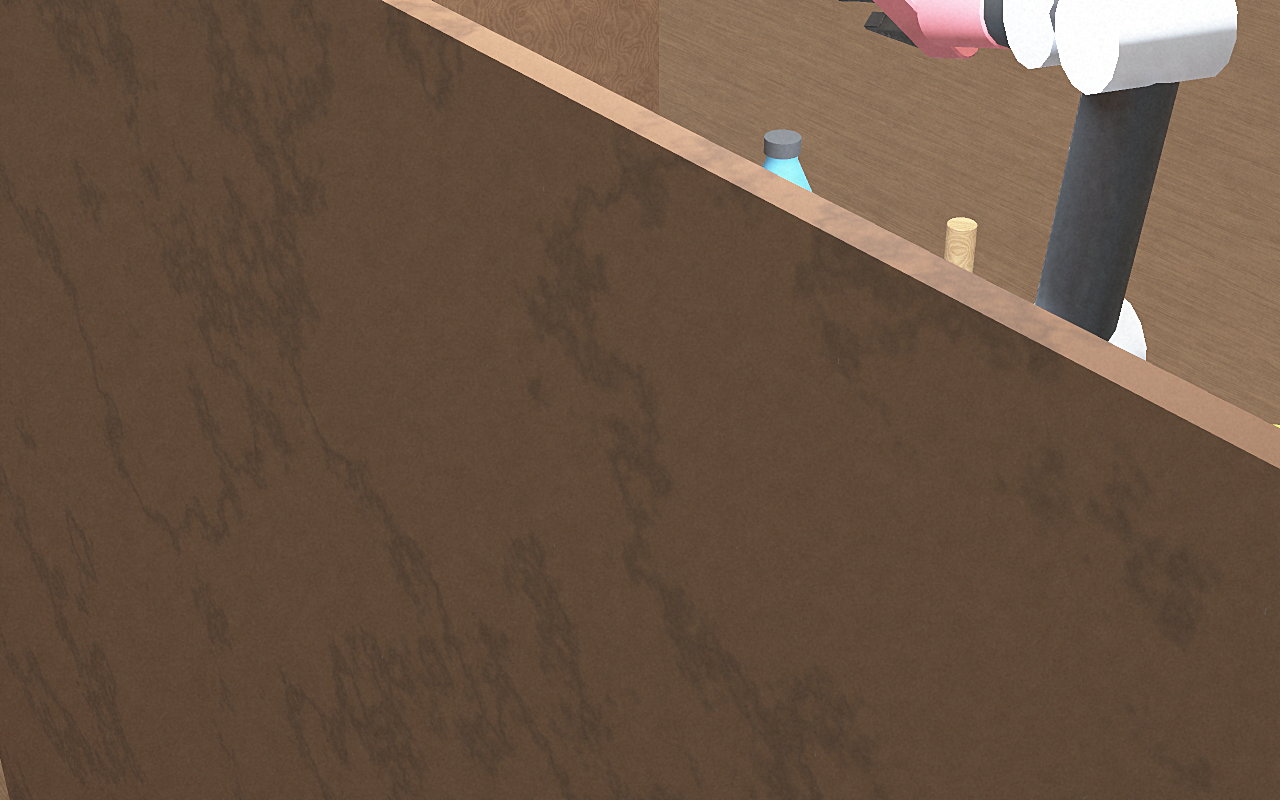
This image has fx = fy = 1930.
What is the distance between the camera and the surface at (485,75) (cm)? Just the number.
92.2

So is the surface at (1151,47) further from the camera than 150 centimeters, would you say?
No.

Going by depth from the camera, is the surface at (1121,271) the nearer one relative to the surface at (936,228)?
Yes.

